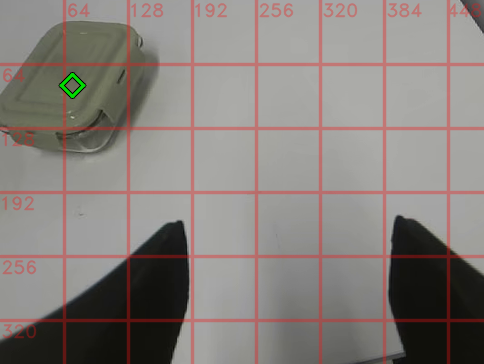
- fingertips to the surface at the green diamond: 13.6 inches
